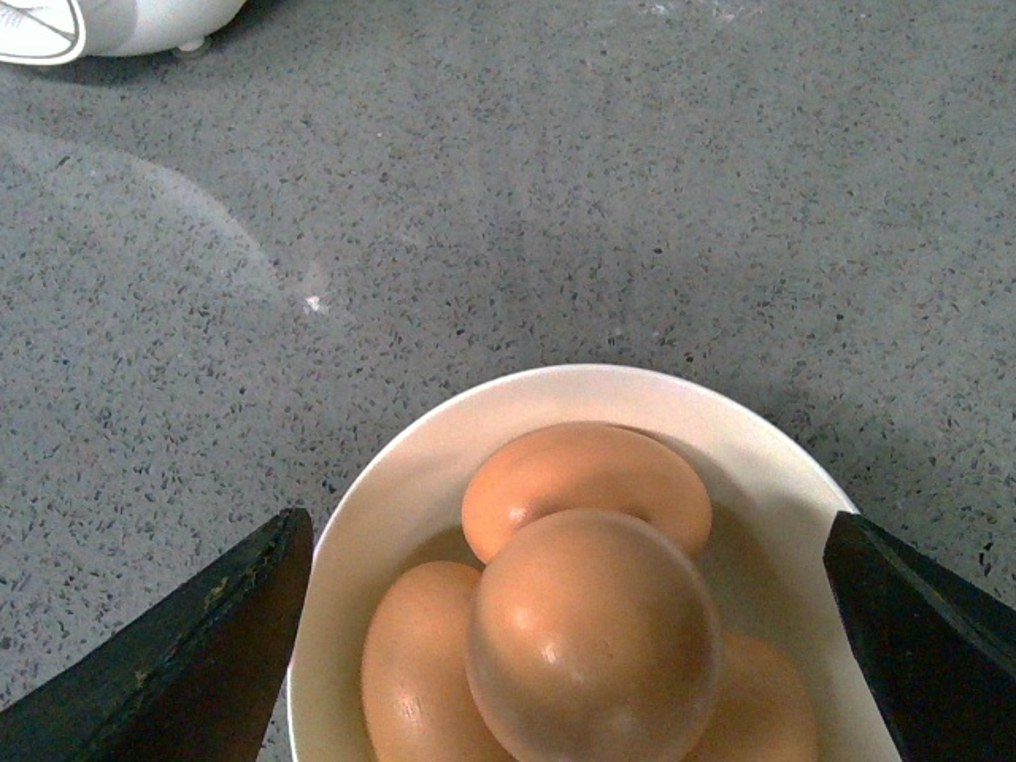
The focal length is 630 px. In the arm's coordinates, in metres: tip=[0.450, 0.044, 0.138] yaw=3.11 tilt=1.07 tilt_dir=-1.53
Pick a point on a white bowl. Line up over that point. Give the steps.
White bowl: pixel (778, 500)
Where the gripper would land: (558, 530)
Error right in the image ~ 0.046 m
Error up in the image ~ 0.018 m
Image right, in the arm's axes = (cos(yaw), sin(yaw)) = (cos(3.11), sin(3.11)) = (-1.000, 0.032)
Image up, in the arm's axes = (-sin(yaw), cos(yaw)) = (-0.032, -1.000)
Move = error right * image right + error up * image up = 0.046 * (-1.000, 0.032) + 0.018 * (-0.032, -1.000) = (-0.047, -0.017) m
Target = tip + move = (0.450, 0.044) + (-0.047, -0.017) = (0.403, 0.027) m
Distance to move = sqrt((-0.047)**2 + (-0.017)**2) = 0.050 m
Lined up before the move (within 0.02 m)? 0.050 >= 0.02, so no
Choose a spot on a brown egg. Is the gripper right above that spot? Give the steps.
Brown egg: pixel (594, 651)
Where the gripper would land: (558, 530)
Error right in the image ~ 0.005 m
Error up in the image ~ -0.018 m
Image right, in the arm's axes = (cos(yaw), sin(yaw)) = (cos(3.11), sin(3.11)) = (-1.000, 0.032)
Image up, in the arm's axes = (-sin(yaw), cos(yaw)) = (-0.032, -1.000)
Move = error right * image right + error up * image up = 0.005 * (-1.000, 0.032) + (-0.018) * (-0.032, -1.000) = (-0.004, 0.018) m
Target = tip + move = (0.450, 0.044) + (-0.004, 0.018) = (0.446, 0.062) m
Distance to move = sqrt((-0.004)**2 + 0.018**2) = 0.018 m
Lined up (within 0.02 m)? 0.018 < 0.02, so yes
